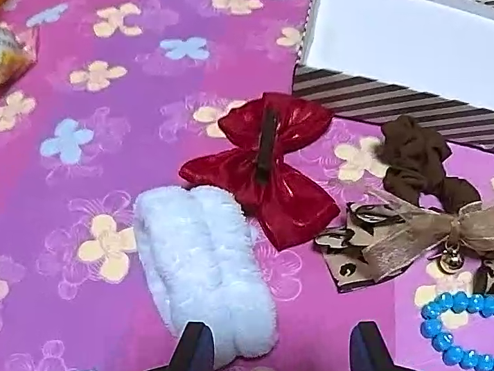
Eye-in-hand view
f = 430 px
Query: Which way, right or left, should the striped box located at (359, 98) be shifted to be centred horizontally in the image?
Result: Left
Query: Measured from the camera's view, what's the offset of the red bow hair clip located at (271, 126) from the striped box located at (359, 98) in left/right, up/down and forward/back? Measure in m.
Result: Left 0.06 metres, down 0.02 metres and back 0.02 metres
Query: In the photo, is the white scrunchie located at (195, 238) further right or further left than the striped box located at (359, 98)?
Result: Left
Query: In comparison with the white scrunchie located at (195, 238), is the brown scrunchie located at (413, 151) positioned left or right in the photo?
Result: Right
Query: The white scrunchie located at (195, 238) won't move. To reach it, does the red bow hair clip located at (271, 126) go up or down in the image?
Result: Down
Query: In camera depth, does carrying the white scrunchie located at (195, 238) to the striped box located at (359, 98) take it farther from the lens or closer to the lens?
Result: Farther
